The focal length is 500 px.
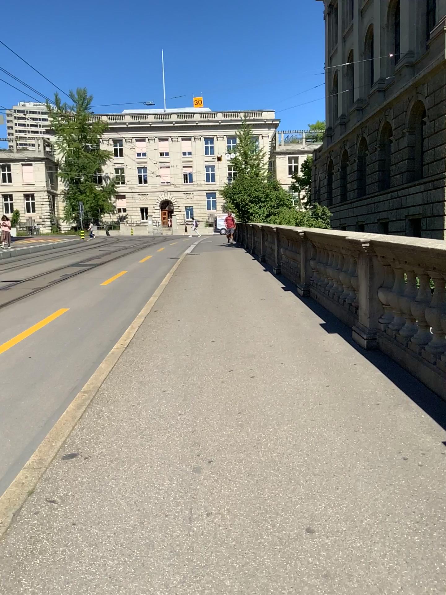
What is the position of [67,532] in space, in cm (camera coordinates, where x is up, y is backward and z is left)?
(-106, -223, 70)

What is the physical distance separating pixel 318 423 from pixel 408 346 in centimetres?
128

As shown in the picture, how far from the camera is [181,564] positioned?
198 cm

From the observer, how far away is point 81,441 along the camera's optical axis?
10.1 ft

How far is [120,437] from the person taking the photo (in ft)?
10.2

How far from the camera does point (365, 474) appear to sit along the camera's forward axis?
2.53m

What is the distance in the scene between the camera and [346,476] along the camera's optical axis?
252 cm

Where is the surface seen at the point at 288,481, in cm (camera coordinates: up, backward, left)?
(-94, -252, -33)

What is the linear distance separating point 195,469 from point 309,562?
913 millimetres

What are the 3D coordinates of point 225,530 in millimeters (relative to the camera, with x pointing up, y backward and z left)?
(-1025, -2170, -6)

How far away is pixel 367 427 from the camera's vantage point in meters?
3.04

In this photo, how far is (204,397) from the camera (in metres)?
3.63

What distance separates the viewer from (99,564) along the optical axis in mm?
2004

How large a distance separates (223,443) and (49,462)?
1.02 metres

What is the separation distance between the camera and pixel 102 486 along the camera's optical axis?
8.50ft
